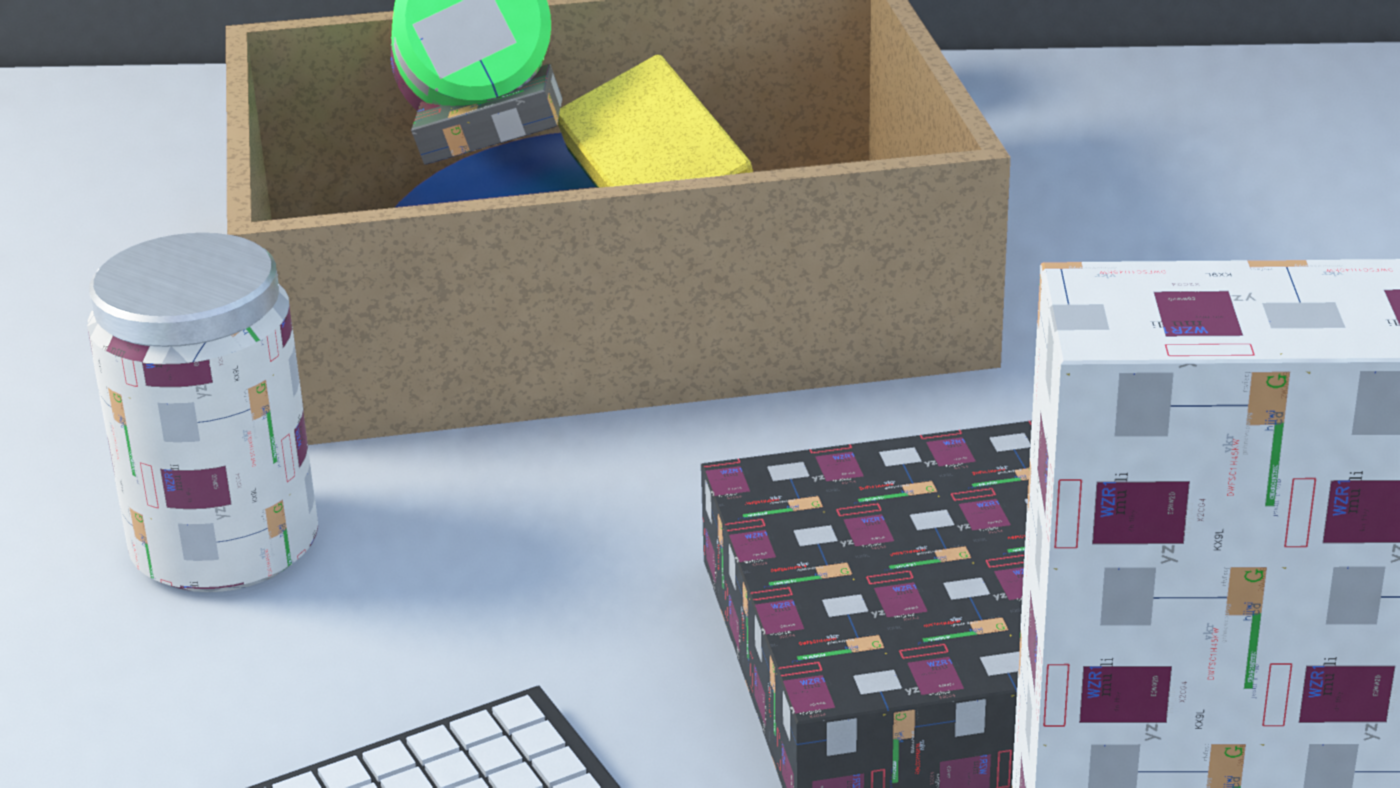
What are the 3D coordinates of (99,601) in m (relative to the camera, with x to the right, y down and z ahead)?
(-0.271, 0.094, 1.079)

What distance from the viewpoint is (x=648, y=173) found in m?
1.232

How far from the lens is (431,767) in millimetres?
948

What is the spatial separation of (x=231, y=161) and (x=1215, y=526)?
0.655 metres

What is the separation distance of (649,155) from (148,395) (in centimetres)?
32.6

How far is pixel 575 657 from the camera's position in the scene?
3.394 ft

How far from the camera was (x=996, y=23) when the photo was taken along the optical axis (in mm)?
1585

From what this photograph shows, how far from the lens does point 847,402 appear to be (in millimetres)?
1209

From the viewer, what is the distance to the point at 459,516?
113.0 cm

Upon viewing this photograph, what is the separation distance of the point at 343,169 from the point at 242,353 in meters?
0.379

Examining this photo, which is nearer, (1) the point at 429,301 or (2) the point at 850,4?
(1) the point at 429,301

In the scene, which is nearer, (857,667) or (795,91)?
(857,667)

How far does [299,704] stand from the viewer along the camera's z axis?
3.319 ft

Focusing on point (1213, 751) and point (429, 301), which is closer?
point (1213, 751)

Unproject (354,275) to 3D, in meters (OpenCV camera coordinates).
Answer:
(-0.165, -0.057, 1.144)

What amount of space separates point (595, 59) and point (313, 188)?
18.0 centimetres

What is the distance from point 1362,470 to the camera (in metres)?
0.669

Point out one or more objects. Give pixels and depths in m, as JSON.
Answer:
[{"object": "jar", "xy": [203, 410], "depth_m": 1.027}, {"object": "box", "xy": [487, 119], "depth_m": 1.246}]
